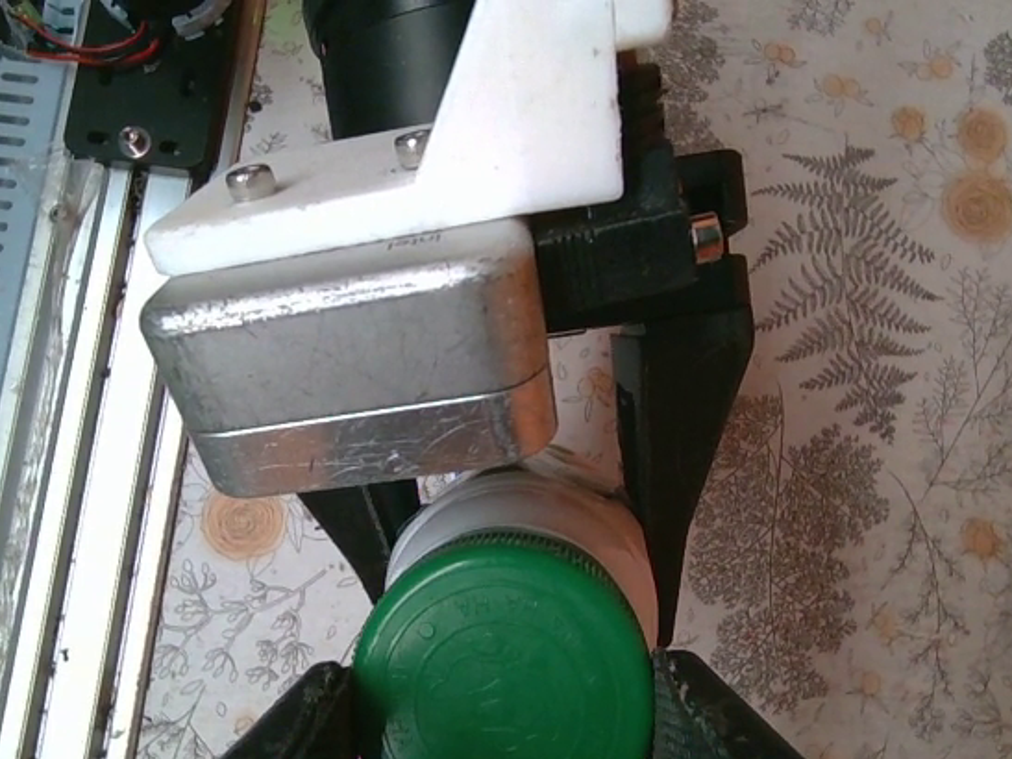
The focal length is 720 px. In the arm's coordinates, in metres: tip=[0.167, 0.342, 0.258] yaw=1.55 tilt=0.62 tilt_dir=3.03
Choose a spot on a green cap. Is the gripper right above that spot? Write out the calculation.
Green cap: at (504, 680)
Spot straight below the gripper: (498, 692)
Offset right in the image ≈ 0.000 m
Offset up in the image ≈ 0.003 m
Image right, in the arm's axes = (cos(yaw), sin(yaw)) = (cos(1.55), sin(1.55)) = (0.021, 1.000)
Image up, in the arm's axes = (-sin(yaw), cos(yaw)) = (-1.000, 0.021)
Move = offset right * image right + offset up * image up = 0.000 * (0.021, 1.000) + 0.003 * (-1.000, 0.021) = (-0.003, 0.000) m
Goal = tip + move = (0.167, 0.342) + (-0.003, 0.000) = (0.164, 0.342) m
Length of the move = sqrt((-0.003)^2 + 0.000^2) = 0.003 m
Lined up (within 0.02 m)? 0.003 < 0.02, so yes
